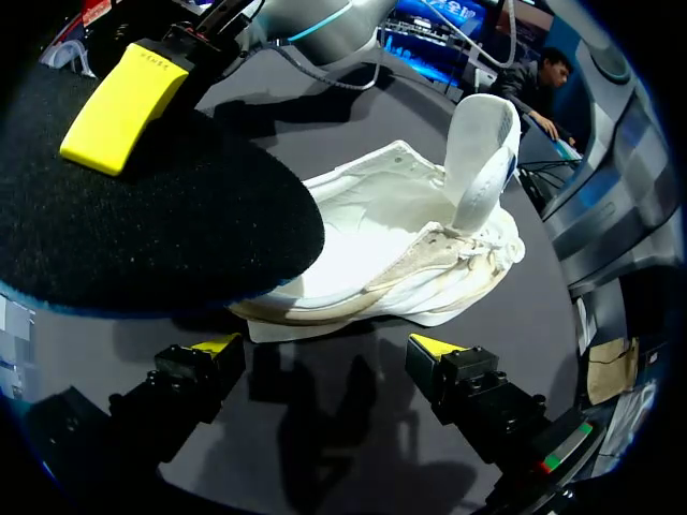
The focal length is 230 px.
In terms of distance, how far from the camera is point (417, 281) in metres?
0.114

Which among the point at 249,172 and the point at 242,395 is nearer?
the point at 249,172

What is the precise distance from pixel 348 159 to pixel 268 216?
0.740 feet

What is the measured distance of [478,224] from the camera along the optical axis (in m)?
0.097

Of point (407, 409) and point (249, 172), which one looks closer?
point (249, 172)

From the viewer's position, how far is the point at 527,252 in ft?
0.785

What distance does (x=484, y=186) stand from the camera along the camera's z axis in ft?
0.225

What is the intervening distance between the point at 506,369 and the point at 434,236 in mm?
205

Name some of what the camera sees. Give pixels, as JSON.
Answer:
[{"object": "insole", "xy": [141, 215]}, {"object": "sneaker", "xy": [397, 247]}]

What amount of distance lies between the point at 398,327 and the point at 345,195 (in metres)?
0.121

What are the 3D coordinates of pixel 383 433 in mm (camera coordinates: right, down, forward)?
(40, 150, 146)

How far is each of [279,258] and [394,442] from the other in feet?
0.617

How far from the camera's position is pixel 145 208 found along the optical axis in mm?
42

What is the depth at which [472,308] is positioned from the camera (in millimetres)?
200

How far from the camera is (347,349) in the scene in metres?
0.177

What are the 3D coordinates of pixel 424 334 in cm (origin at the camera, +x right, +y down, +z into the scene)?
(7.9, 7.0, 18.6)

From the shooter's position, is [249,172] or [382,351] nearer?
[249,172]

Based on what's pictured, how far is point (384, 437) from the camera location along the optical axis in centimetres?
14.5
